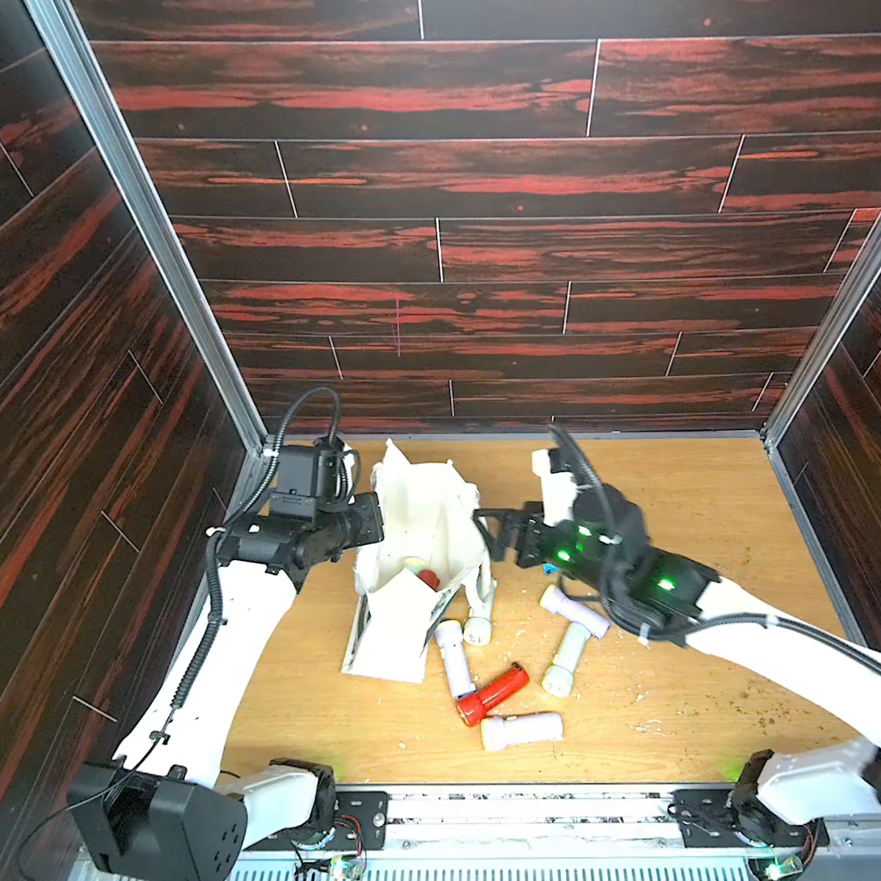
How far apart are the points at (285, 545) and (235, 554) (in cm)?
4.6
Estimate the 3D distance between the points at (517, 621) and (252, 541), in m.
0.540
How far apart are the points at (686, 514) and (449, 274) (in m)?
0.643
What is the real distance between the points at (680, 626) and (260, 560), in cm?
39.9
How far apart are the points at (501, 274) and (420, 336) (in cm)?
19.5
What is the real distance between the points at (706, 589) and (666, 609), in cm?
4.5
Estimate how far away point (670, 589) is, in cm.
53.3
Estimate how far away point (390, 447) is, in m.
0.847
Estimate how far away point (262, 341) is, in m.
1.052
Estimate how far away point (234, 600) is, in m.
0.470
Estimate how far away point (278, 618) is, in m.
0.502
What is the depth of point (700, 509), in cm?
109.8
